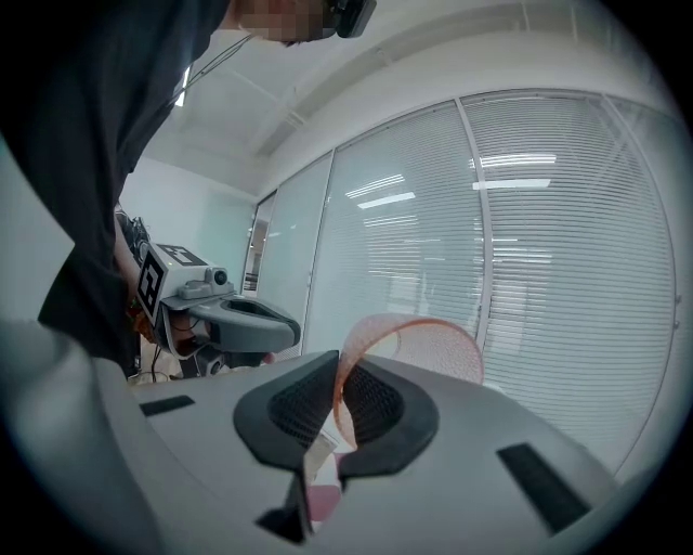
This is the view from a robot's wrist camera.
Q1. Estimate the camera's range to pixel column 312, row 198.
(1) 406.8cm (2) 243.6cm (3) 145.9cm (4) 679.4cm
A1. (3) 145.9cm

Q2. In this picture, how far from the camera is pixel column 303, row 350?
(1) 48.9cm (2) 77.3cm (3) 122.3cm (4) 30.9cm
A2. (3) 122.3cm

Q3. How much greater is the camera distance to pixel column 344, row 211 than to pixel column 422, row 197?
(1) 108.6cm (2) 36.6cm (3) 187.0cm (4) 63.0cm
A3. (2) 36.6cm

